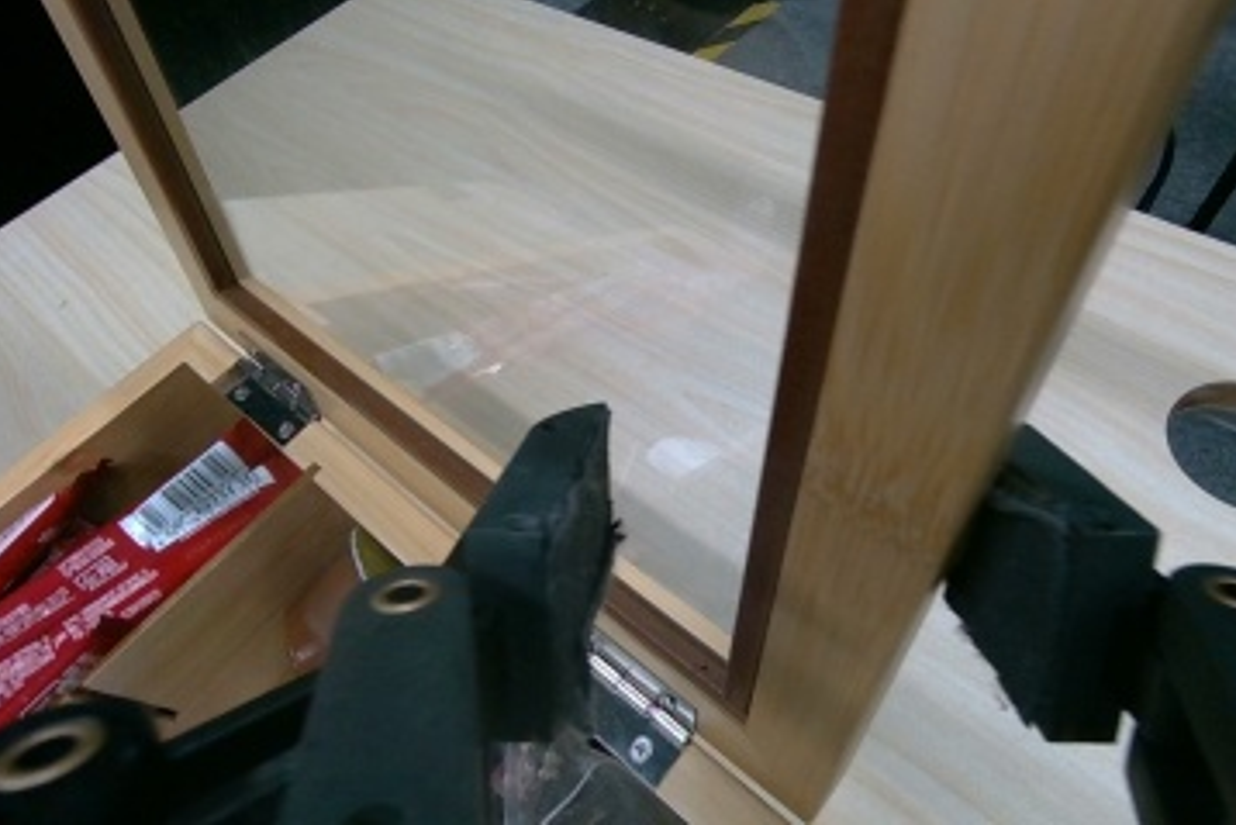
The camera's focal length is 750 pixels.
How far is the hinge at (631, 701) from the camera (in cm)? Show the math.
Physical span ≈ 1.7 cm
Edges: (598, 742), (651, 678)
Apparent span = √((651 - 598)² + (742 - 678)²) = 83 px
Depth = focal length · physical span / apparent span = 750 · 1.7 / 83 = 15.4 cm
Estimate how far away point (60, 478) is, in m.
0.212
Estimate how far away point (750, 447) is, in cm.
26.9
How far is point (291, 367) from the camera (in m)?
0.204
